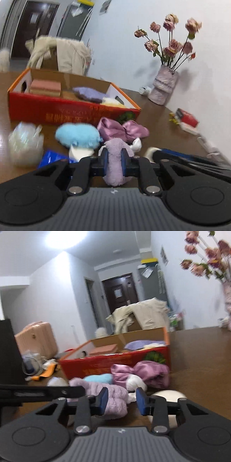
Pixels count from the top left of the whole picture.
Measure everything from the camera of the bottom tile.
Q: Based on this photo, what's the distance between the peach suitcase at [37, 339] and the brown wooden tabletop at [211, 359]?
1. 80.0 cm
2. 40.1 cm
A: 1. 80.0 cm
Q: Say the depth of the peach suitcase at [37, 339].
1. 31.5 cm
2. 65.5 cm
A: 2. 65.5 cm
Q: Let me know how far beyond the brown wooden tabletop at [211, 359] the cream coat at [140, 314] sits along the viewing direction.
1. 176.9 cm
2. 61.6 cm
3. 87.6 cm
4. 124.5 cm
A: 3. 87.6 cm
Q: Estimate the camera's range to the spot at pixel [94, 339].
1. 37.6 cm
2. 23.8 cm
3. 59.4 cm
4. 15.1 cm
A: 3. 59.4 cm
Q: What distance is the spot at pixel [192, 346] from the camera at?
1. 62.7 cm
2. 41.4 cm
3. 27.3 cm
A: 2. 41.4 cm
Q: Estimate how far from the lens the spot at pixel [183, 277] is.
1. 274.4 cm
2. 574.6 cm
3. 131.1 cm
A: 3. 131.1 cm
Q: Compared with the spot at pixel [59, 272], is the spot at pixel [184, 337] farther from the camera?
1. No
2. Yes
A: 1. No
